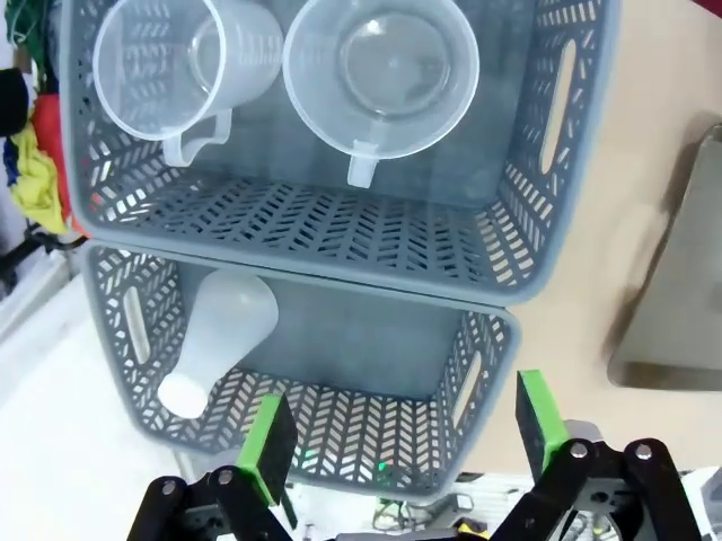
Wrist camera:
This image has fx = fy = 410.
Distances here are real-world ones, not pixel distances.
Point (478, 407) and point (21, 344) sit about 61.4 inches from each other.
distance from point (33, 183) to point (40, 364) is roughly 24.5 inches
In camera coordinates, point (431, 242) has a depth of 10.3 inches.
